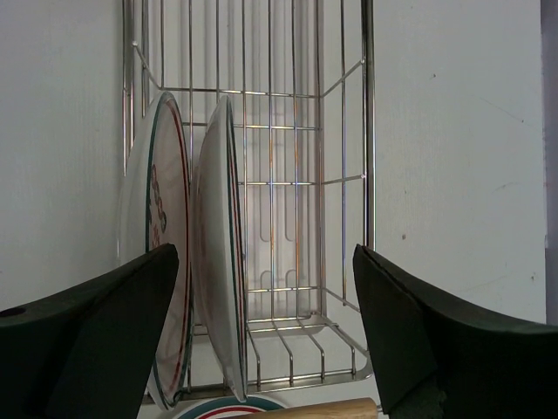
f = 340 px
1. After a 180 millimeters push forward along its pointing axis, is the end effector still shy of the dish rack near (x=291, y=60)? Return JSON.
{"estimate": true}
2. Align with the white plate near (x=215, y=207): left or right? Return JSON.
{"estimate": "left"}
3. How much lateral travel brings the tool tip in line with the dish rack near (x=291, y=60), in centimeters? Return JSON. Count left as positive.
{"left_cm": -1.8}
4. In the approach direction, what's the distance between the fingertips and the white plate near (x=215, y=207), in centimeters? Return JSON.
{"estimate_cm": 1.8}
